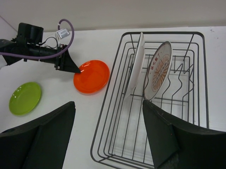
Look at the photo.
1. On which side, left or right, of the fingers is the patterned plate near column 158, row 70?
Right
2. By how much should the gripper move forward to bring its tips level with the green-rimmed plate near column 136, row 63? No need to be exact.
Approximately 167 mm
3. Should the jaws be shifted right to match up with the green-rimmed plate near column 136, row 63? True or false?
True
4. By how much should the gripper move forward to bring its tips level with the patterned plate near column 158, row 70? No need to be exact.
Approximately 221 mm
